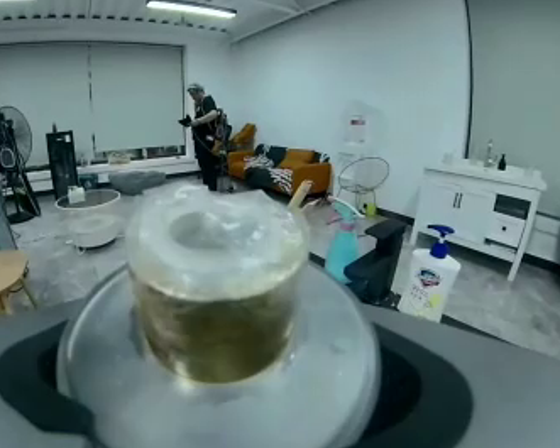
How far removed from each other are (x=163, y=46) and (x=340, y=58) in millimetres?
3247

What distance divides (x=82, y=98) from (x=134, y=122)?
1040mm

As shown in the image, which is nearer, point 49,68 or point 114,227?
point 114,227

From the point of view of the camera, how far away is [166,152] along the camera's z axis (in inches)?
178.29

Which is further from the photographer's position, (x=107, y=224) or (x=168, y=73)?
(x=168, y=73)

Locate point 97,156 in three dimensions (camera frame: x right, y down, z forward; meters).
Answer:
(-3.214, -1.124, 3.673)

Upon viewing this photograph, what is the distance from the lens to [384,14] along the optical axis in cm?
238.4

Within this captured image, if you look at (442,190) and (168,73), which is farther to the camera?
(168,73)

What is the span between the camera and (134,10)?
268.7 cm

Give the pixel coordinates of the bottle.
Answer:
(214, 300)

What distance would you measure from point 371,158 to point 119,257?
291.6 centimetres

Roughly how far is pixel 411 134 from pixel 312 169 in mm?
1294

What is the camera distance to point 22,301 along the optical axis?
4.039 ft

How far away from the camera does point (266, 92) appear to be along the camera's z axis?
412.2 cm

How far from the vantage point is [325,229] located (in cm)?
276.2

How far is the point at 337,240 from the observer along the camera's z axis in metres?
0.63

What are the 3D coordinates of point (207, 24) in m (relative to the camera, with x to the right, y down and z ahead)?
(-1.229, -3.692, 3.709)

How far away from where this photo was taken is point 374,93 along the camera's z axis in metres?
2.83
